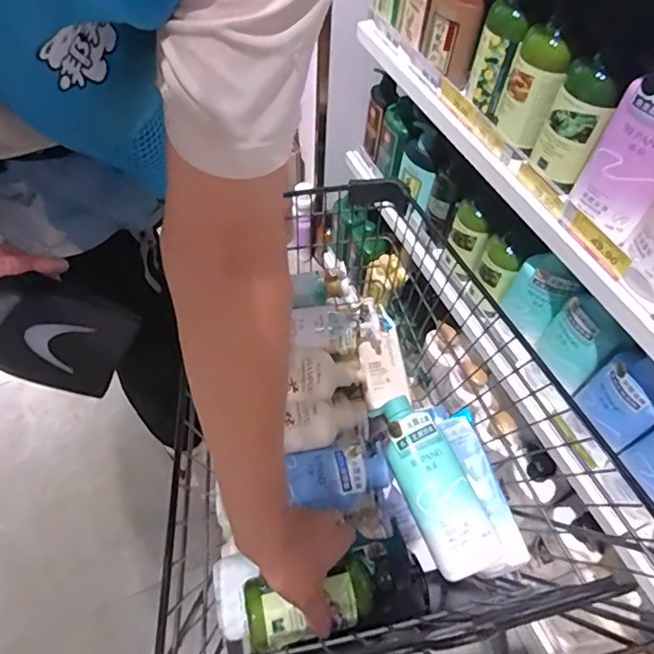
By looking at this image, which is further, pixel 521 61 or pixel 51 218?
pixel 521 61

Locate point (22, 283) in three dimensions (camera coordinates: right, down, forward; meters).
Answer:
(-0.203, -0.030, 0.339)

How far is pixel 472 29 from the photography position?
0.71 m

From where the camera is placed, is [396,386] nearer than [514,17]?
No

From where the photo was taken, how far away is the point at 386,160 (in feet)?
3.35

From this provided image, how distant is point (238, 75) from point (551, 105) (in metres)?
0.52

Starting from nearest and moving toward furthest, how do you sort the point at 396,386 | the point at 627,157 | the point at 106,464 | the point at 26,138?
the point at 26,138, the point at 627,157, the point at 396,386, the point at 106,464

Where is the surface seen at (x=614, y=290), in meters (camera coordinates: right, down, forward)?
(0.336, -0.045, 0.600)

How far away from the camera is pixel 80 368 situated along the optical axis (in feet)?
1.17

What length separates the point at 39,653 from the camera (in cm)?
102.4

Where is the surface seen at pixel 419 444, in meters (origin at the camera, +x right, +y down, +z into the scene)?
(0.116, 0.145, 0.659)

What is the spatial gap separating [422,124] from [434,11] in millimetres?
204

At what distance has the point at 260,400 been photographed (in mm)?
411

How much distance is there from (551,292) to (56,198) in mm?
656

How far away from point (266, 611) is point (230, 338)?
28.2 centimetres

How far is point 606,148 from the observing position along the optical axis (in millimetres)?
553

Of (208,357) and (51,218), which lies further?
(51,218)

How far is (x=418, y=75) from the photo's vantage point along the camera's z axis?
0.81m

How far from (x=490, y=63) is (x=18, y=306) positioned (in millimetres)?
643

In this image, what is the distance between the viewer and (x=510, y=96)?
656 mm

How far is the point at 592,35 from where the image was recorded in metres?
0.63

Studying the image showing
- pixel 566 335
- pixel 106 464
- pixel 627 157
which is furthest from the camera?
pixel 106 464

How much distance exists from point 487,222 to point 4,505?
3.833 ft
